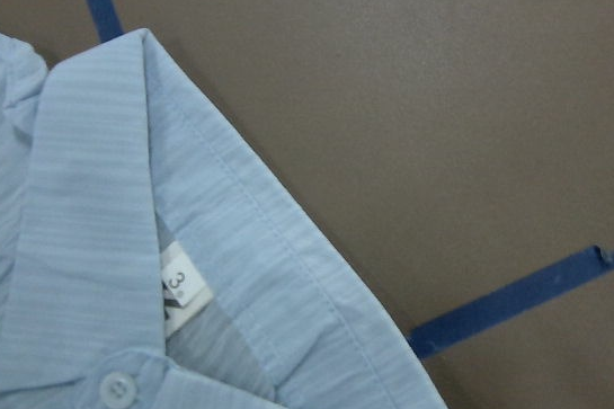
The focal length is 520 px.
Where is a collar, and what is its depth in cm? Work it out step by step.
Location: (86, 296)
Endpoints: (62, 62), (79, 377)
Size in the image = √((79 − 62)² + (377 − 62)²) = 315 px
Real size ≈ 11.5 cm
Depth = focal length × real size / size in the image = 520 × 11.5 / 315 = 19.0 cm
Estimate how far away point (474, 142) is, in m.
0.187
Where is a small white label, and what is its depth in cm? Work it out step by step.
Location: (185, 291)
Endpoints: (163, 289), (207, 286)
Size in the image = √((207 − 163)² + (289 − 286)²) = 44 px
Real size ≈ 1.5 cm
Depth = focal length × real size / size in the image = 520 × 1.5 / 44 = 17.7 cm
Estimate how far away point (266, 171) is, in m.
0.184
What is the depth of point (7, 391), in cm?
17.1
